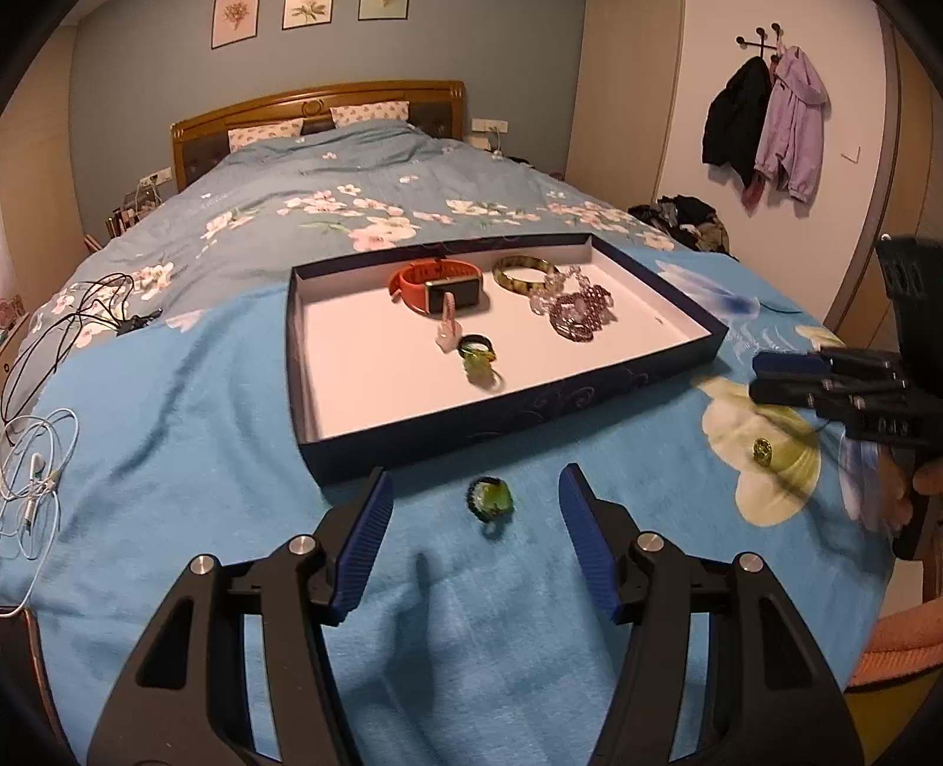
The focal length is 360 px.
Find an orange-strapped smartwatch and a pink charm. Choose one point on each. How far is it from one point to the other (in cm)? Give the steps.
Orange-strapped smartwatch: at (427, 293), depth: about 24.9 cm
Pink charm: at (449, 330), depth: about 23.2 cm
Gap across the image: about 3.4 cm
Depth gap = 24.9 - 23.2 = 1.7 cm
Total distance = sqrt(gap across the image^2 + depth gap^2) = sqrt(3.4^2 + 1.7^2) = 3.8 cm
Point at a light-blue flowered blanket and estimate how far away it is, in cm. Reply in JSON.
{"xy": [476, 650], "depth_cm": 10.6}
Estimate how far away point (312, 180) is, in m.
0.79
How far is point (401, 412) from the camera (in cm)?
19.1
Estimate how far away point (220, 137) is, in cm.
129.6
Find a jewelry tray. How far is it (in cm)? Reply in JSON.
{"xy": [375, 395], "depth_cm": 20.0}
